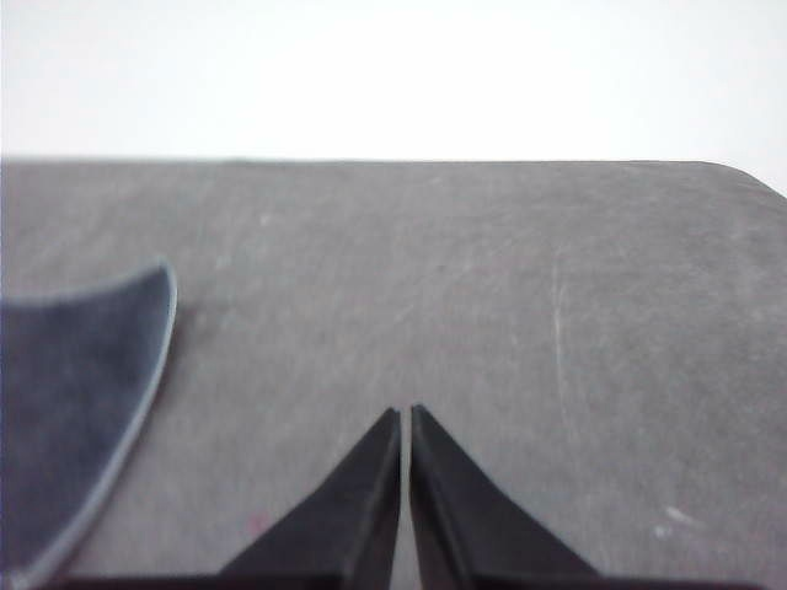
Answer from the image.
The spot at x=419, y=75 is 103 millimetres above the tabletop.
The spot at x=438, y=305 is 0 millimetres above the tabletop.
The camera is 219 millimetres above the tabletop.
